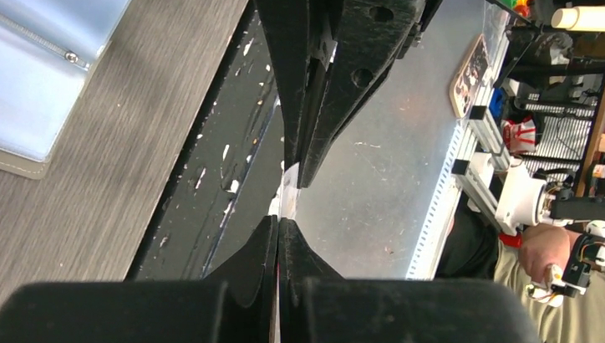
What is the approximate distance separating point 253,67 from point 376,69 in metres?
0.215

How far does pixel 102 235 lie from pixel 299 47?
0.677 feet

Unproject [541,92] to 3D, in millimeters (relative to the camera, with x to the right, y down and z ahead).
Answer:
(2212, -730, 3449)

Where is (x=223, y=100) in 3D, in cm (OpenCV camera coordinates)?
(-6.8, -6.1, 30.8)

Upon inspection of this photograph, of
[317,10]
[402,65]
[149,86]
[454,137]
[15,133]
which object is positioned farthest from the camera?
[454,137]

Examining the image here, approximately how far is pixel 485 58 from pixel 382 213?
401 mm

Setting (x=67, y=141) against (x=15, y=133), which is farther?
(x=67, y=141)

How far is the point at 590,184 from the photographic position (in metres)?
2.096

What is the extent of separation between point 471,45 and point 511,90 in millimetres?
3158

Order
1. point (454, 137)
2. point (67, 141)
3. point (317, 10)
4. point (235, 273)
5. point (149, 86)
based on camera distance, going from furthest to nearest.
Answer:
point (454, 137) → point (149, 86) → point (67, 141) → point (317, 10) → point (235, 273)

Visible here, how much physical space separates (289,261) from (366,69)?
8.0 cm

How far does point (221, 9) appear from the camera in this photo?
294 millimetres

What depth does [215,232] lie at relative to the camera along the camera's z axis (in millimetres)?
322

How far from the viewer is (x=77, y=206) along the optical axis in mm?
236

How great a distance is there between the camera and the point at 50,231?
22.6cm

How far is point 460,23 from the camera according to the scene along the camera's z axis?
619 millimetres

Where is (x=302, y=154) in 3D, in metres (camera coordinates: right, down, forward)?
(0.000, -0.008, 0.179)

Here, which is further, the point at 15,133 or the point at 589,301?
the point at 589,301

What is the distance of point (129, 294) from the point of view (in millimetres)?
32

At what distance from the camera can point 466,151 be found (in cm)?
72.1

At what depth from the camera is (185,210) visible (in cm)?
29.7
